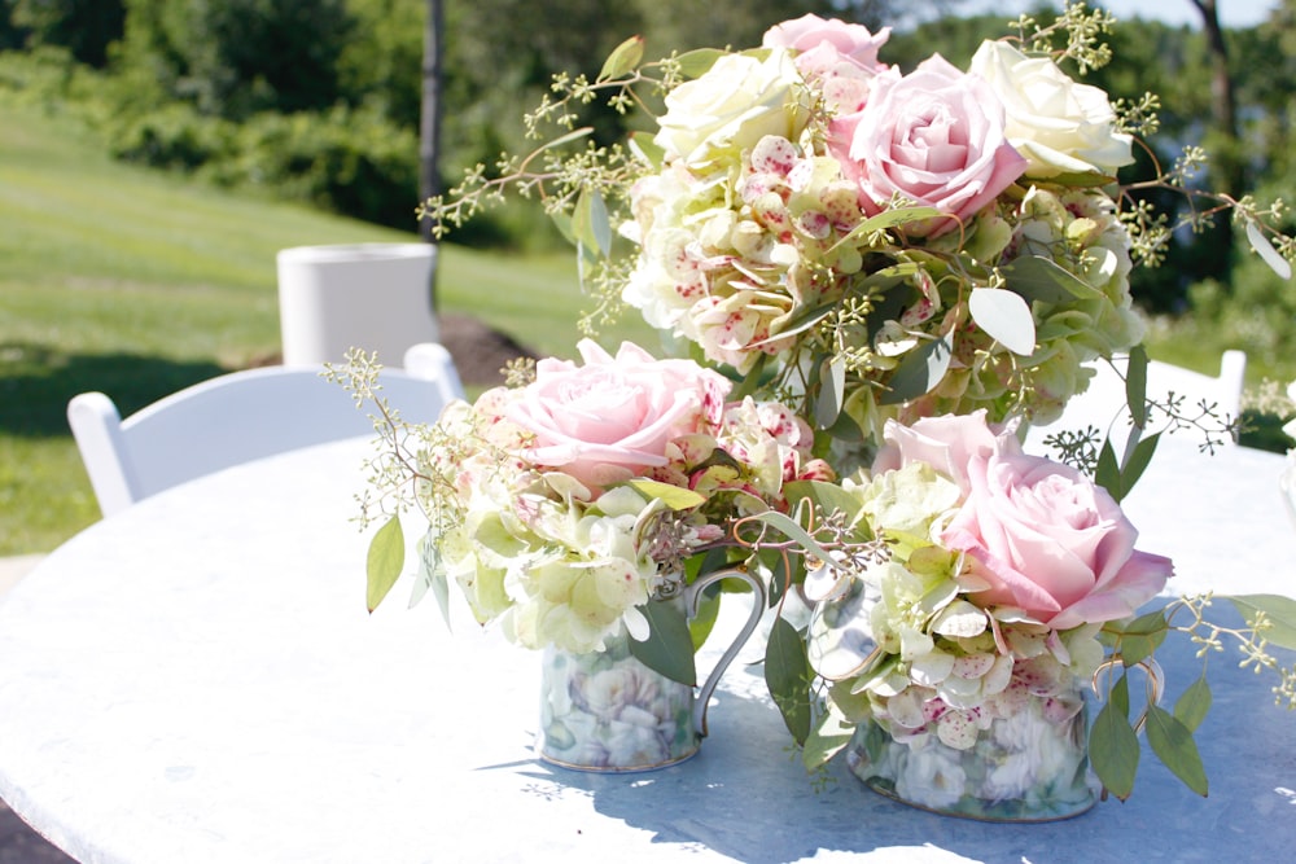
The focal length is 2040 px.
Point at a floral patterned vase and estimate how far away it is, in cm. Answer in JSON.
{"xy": [986, 768], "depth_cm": 95.6}
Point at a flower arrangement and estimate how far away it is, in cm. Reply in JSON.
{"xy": [585, 491], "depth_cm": 92.8}
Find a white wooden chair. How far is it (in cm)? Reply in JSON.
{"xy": [239, 421], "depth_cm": 176.2}
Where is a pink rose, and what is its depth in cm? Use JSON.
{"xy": [1050, 542], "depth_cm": 89.5}
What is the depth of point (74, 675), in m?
1.116
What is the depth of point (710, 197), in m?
1.022
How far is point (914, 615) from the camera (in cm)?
91.6
